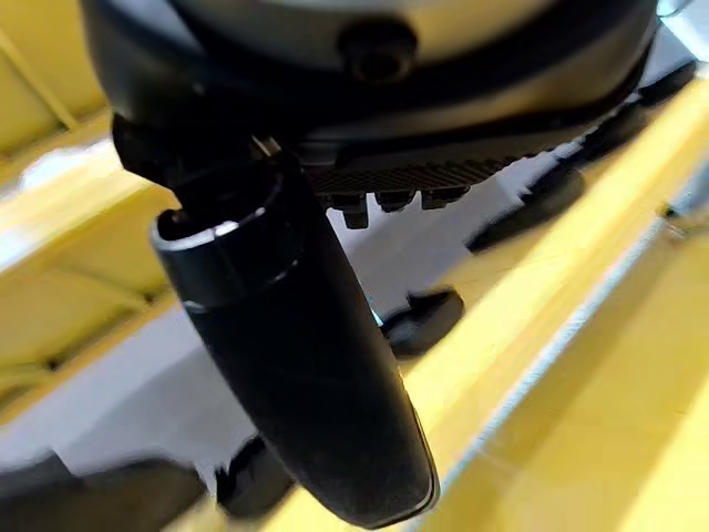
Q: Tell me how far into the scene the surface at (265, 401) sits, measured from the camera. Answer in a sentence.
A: Measured from the camera, the surface at (265, 401) is 2.5 inches away.
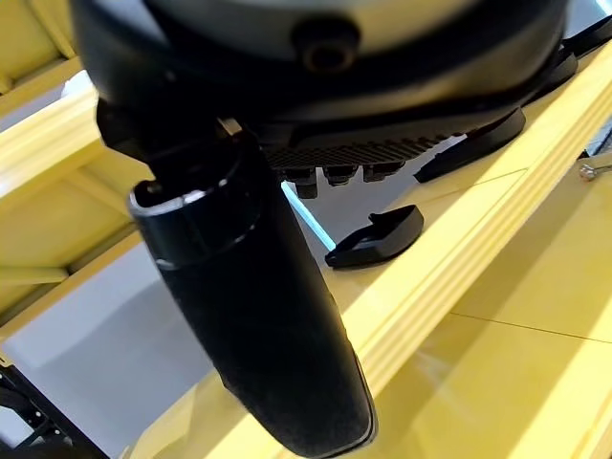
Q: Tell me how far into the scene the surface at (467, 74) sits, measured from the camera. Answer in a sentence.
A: Measured from the camera, the surface at (467, 74) is 1.8 inches away.
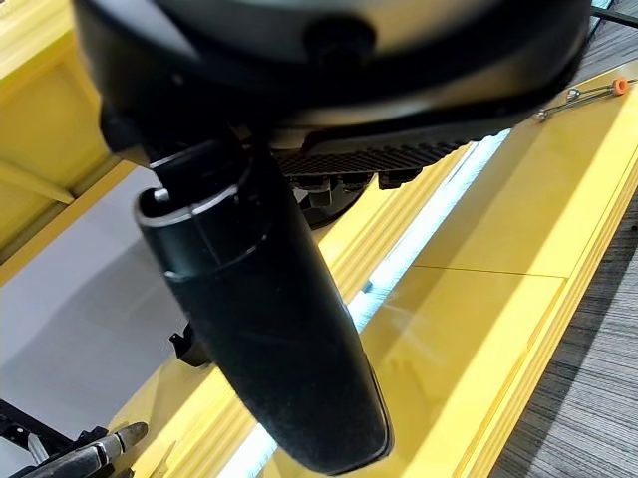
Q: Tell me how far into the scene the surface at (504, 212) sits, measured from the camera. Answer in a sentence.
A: Measured from the camera, the surface at (504, 212) is 27.2 inches away.
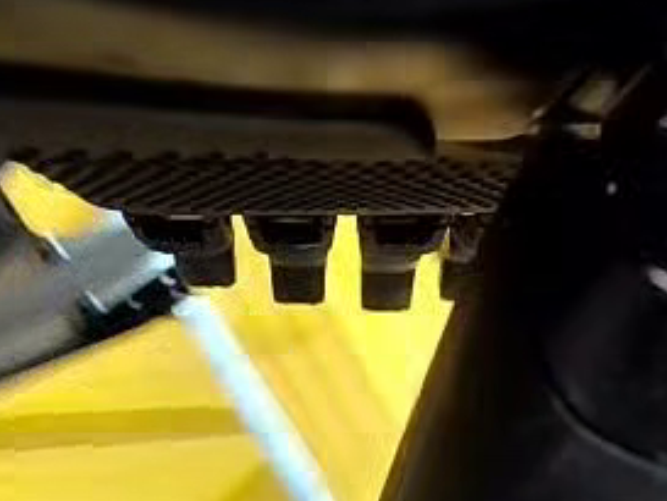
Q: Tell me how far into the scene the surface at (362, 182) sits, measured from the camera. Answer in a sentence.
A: Measured from the camera, the surface at (362, 182) is 3.3 inches away.
